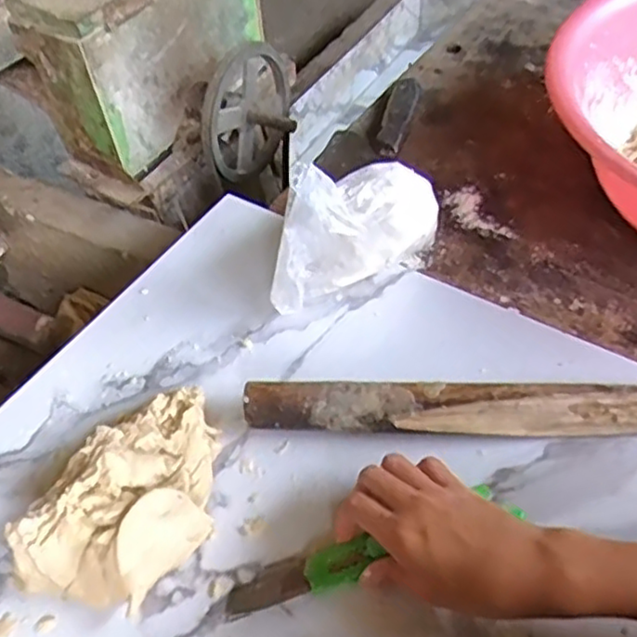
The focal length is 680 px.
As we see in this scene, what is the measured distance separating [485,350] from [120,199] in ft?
2.116

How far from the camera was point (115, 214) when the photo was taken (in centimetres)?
101.0

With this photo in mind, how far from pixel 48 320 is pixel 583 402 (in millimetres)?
815

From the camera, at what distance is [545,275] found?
0.587m

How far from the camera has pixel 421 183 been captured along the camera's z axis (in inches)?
22.69

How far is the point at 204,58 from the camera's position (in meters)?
1.021

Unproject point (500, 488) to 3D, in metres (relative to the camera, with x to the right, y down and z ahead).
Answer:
(0.123, 0.114, 0.460)

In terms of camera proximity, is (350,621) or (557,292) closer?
(350,621)

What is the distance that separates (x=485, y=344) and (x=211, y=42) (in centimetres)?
71.7

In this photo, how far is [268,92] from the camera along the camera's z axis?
1129mm

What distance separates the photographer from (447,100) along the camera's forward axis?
76.5cm

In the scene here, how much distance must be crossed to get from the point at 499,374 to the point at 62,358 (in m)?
0.353

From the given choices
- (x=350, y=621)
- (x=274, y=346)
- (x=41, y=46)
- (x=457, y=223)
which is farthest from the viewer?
(x=41, y=46)

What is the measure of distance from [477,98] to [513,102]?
4.1 centimetres

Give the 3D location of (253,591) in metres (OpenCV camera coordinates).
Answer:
(-0.041, 0.172, 0.435)

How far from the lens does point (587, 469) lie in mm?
463

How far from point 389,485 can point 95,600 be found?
19.6cm

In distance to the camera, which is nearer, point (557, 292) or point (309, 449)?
point (309, 449)

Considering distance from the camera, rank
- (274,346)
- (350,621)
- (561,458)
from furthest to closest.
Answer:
(274,346)
(561,458)
(350,621)

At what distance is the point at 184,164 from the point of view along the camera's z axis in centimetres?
101.8

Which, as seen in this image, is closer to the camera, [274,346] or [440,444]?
[440,444]

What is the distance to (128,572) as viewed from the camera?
40.4 cm

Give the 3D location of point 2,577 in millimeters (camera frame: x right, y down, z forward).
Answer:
(-210, 172, 460)
